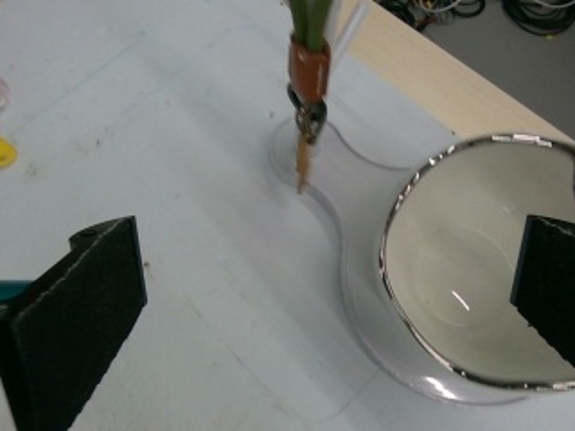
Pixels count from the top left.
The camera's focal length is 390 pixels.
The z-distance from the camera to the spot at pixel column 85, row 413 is 25.2 centimetres.
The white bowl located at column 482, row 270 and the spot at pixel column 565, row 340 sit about 20.3 centimetres from each other.
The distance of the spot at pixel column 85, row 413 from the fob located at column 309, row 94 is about 24.5 centimetres.
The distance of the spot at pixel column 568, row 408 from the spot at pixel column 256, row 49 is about 35.8 centimetres.
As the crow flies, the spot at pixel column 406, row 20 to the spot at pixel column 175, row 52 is 105.3 centimetres.
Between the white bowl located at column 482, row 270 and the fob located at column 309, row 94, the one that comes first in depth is the fob.
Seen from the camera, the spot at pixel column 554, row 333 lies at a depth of 8.2 centimetres.
